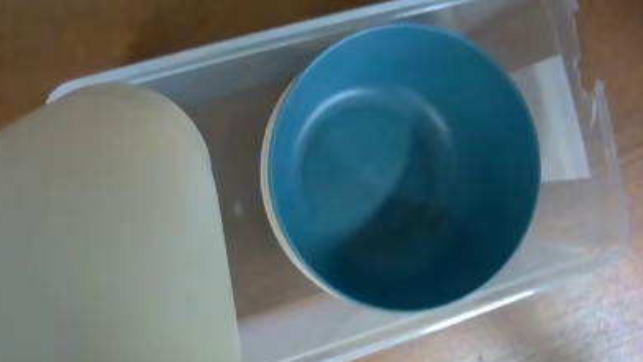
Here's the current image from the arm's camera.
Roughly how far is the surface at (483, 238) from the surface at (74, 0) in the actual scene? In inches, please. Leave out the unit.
12.5

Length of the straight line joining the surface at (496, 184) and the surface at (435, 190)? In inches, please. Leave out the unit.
1.7

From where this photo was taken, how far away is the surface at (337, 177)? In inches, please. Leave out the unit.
14.7

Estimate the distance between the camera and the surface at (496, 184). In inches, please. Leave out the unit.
14.2

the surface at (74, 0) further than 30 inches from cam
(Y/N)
N.

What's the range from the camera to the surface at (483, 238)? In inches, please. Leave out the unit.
14.0

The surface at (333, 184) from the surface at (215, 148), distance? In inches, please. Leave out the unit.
3.4

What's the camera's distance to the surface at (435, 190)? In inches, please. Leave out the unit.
15.3

